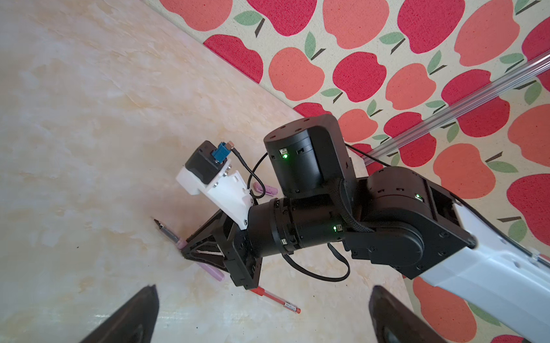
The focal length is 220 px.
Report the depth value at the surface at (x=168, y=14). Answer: It's roughly 50.1 cm from the lens.
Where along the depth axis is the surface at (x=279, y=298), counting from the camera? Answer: Its depth is about 36.7 cm.
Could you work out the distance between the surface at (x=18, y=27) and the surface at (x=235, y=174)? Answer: 34.0 cm
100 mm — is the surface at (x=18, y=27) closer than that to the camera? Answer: no
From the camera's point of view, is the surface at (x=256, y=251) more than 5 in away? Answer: yes
